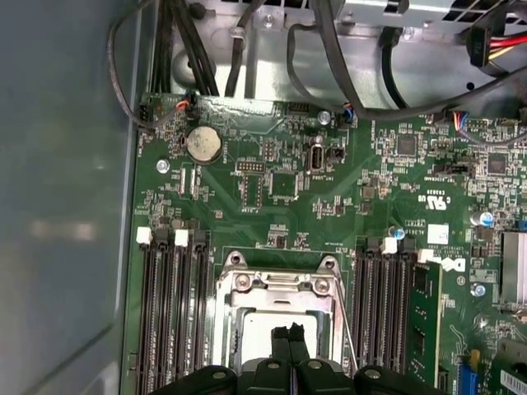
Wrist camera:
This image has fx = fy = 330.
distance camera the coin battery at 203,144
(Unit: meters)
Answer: 0.188 meters
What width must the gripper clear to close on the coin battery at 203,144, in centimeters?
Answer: 2.1 centimeters
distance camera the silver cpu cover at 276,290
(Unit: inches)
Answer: 7.4 inches
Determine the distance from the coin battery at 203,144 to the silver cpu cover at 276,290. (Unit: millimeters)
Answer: 93 millimeters
